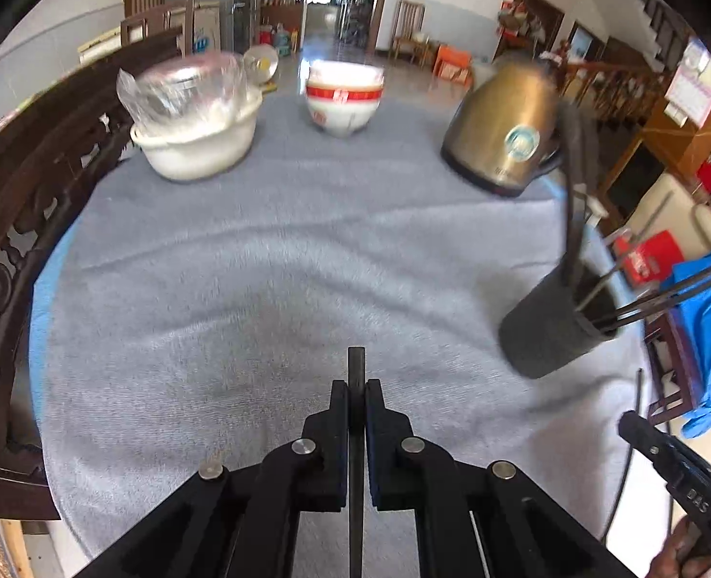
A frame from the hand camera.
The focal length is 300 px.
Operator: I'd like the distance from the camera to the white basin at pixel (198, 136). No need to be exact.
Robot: About 0.26m from the camera.
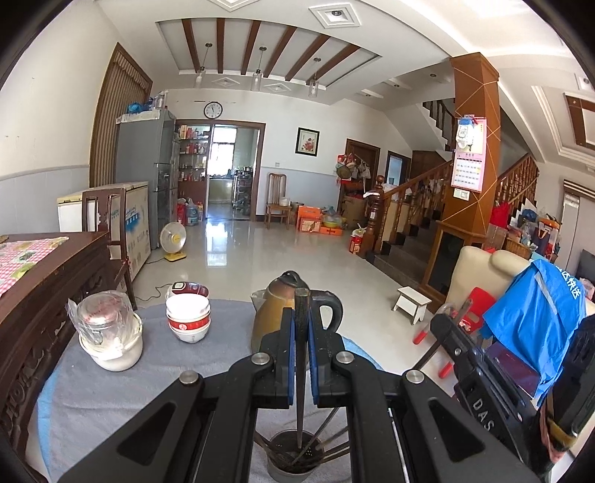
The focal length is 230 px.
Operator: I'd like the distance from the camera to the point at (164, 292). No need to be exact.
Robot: About 1.75m from the camera.
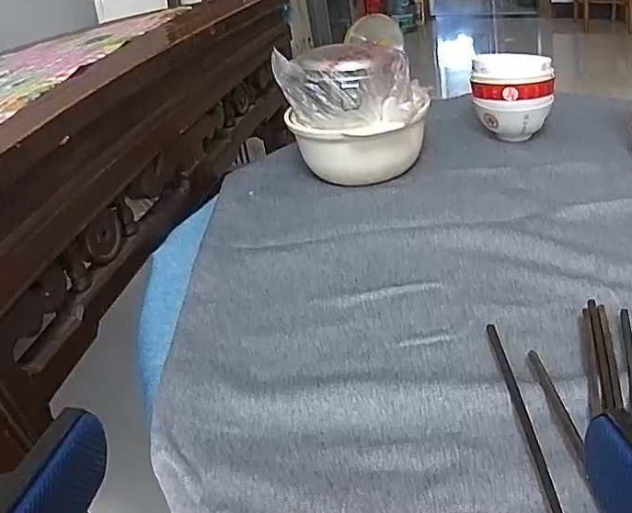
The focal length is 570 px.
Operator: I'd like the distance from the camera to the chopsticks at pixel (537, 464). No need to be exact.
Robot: About 0.32m from the camera.
